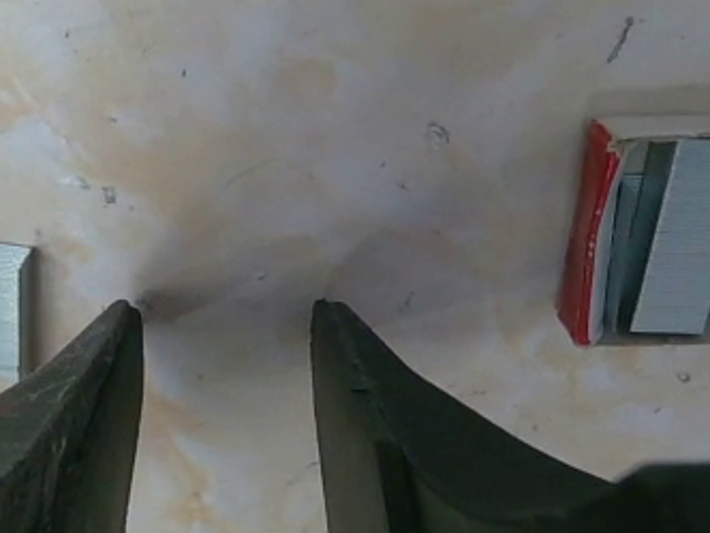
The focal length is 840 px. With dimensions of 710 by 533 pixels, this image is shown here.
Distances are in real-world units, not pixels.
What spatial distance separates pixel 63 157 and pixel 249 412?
6.1 centimetres

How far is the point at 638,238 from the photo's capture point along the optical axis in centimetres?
13.9

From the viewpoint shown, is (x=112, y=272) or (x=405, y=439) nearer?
(x=405, y=439)

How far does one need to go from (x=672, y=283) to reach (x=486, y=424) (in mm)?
63

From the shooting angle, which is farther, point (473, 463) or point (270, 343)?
point (270, 343)

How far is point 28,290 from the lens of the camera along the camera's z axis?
146 mm

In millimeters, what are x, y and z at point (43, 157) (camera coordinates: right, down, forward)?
(-52, -18, 134)

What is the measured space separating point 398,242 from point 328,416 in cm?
3.5

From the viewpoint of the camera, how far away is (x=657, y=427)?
0.170m

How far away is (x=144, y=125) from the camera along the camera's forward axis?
5.20 inches

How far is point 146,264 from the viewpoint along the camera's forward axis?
0.145m

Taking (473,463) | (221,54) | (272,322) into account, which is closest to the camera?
(473,463)

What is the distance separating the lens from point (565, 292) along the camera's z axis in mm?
150

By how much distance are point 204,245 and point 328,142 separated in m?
0.028

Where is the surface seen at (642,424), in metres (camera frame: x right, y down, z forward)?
(0.054, 0.030, 0.169)

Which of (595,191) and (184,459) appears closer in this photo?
(595,191)

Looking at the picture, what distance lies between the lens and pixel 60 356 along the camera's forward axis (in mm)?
109

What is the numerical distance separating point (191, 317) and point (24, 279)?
0.030 meters

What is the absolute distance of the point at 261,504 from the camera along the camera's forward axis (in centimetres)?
17.5

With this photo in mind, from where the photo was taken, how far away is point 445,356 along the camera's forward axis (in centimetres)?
15.9

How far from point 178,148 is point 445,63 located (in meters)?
0.045

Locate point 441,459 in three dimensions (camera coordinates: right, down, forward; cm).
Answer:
(0.8, 1.8, 8.2)

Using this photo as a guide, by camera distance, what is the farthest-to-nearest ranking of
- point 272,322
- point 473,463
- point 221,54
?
point 272,322 > point 221,54 > point 473,463
